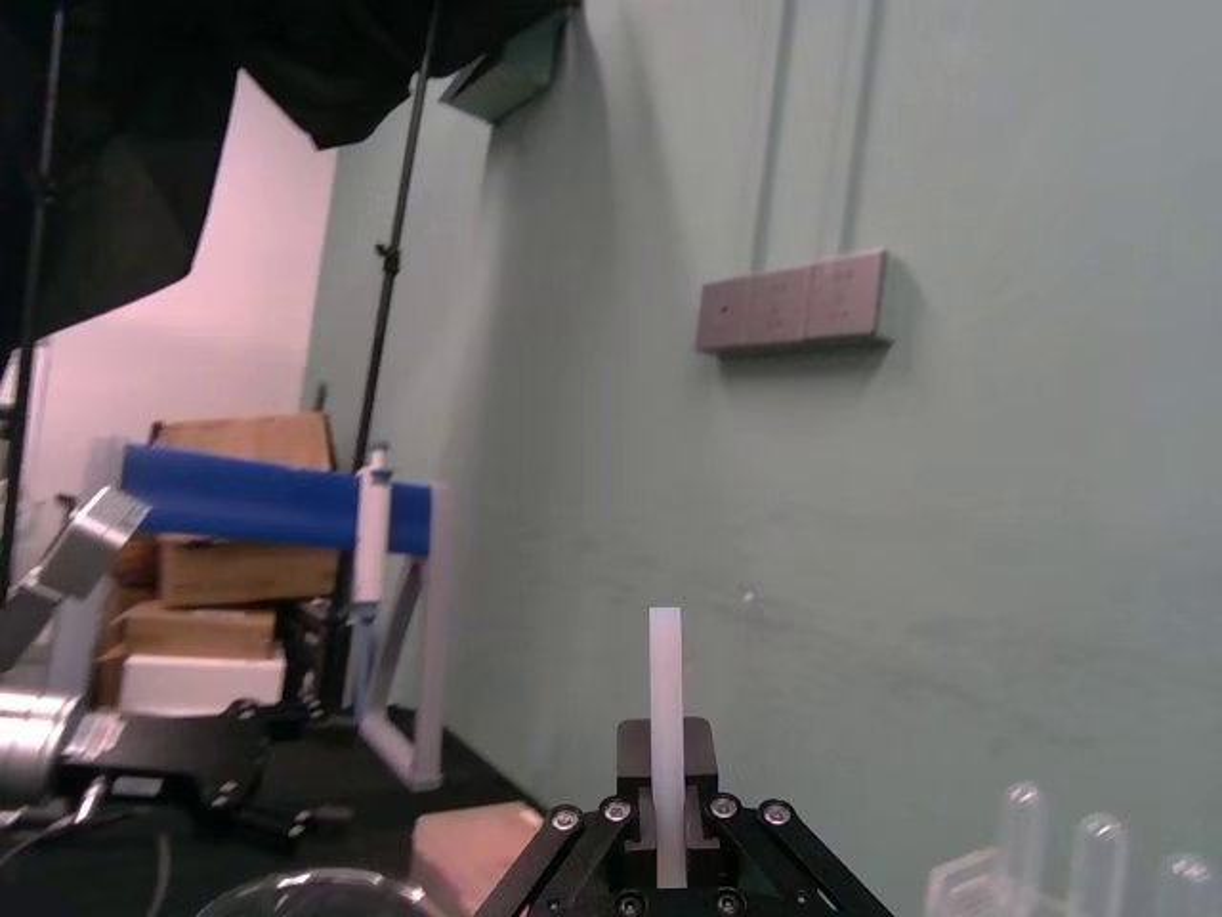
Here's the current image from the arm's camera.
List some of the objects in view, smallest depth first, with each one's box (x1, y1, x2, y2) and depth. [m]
- clear test tube: [991, 781, 1046, 917], 0.239 m
- blue roll: [120, 445, 432, 558], 0.591 m
- wall power socket: [697, 250, 890, 355], 0.785 m
- white box: [118, 650, 284, 716], 1.552 m
- cardboard box: [120, 602, 275, 659], 1.617 m
- cardboard box: [153, 413, 338, 608], 1.704 m

